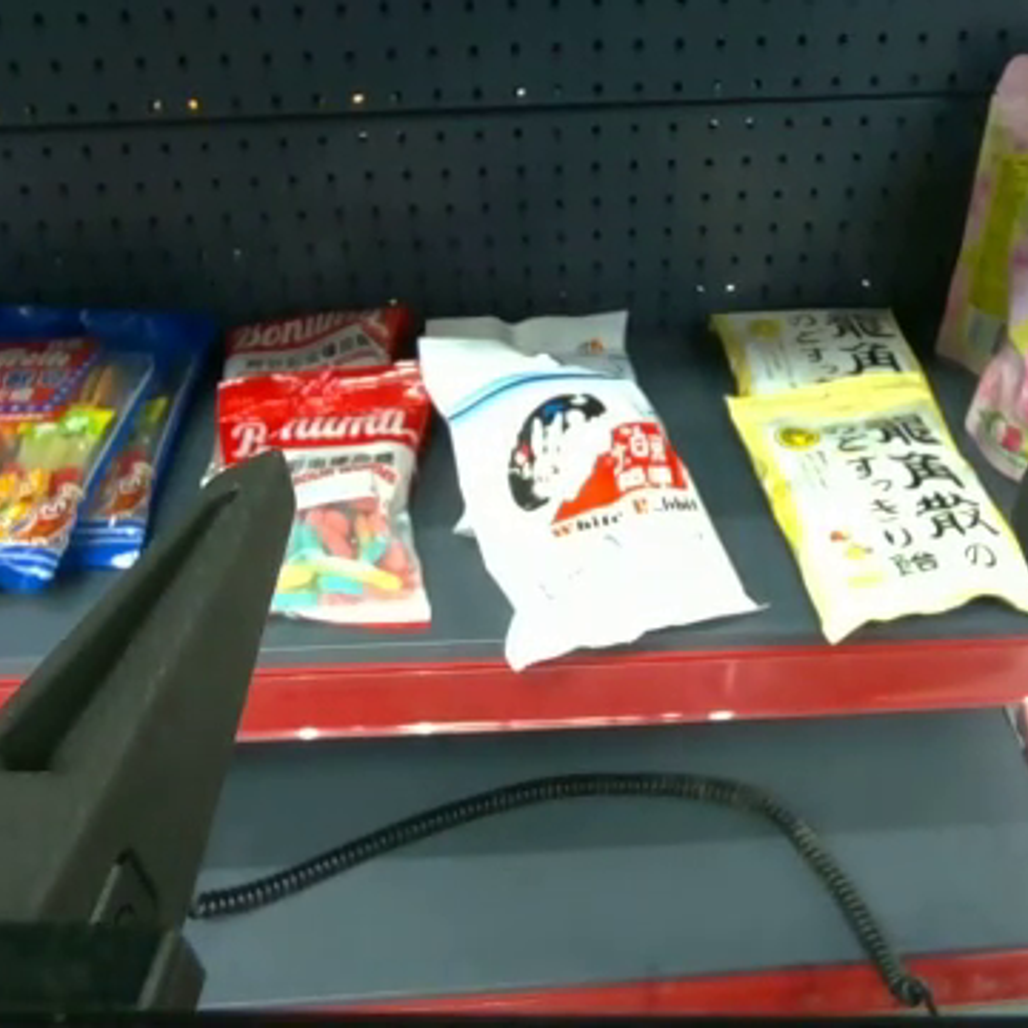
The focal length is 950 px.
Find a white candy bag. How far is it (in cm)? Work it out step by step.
Pixel: (606, 561)
Edges: (468, 509), (671, 449)
Size in pixels = √((671 − 468)² + (509 − 449)²) = 212 px
True size ≈ 11.0 cm
Distance = focal length × true size / size in pixels = 950 × 11.0 / 212 = 49.3 cm
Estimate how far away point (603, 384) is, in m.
0.505
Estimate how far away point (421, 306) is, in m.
0.631
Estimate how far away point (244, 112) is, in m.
0.532
